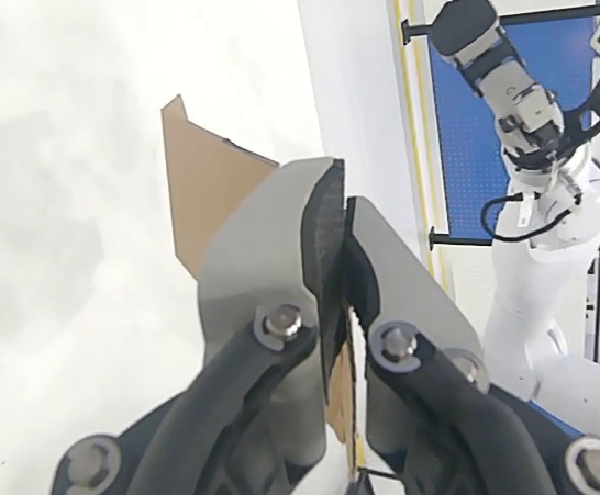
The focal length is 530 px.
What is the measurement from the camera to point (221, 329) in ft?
0.339

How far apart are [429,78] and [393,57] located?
1.262 feet

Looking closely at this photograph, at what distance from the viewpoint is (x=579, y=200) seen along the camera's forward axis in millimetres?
463

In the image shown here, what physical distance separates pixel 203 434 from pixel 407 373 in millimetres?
32

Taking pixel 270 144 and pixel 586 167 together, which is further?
pixel 270 144

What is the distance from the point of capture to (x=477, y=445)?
7.3 cm

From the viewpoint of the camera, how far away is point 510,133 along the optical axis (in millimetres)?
435

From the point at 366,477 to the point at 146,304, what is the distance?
8.001 ft

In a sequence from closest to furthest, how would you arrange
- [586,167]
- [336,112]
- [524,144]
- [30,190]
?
[30,190] → [524,144] → [586,167] → [336,112]

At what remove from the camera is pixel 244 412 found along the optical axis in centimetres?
8.2

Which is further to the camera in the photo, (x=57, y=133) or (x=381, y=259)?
(x=57, y=133)

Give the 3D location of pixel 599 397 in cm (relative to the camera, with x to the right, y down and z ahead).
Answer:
(36.0, 18.3, 61.3)

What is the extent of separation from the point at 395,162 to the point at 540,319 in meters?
2.460

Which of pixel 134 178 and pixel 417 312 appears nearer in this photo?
pixel 417 312

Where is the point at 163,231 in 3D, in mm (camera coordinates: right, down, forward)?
(-128, -16, 506)

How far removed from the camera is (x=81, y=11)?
15.79 inches

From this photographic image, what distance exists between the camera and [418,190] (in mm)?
3481

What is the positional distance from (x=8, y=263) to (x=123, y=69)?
18.2 cm

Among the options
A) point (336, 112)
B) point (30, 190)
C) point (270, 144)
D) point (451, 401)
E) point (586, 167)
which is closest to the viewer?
point (451, 401)

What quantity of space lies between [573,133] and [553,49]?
8.913 feet

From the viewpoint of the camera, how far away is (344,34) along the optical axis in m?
2.299

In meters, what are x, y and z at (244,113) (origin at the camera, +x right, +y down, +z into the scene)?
(-0.065, -0.156, 0.609)

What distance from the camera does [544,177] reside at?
0.458 metres
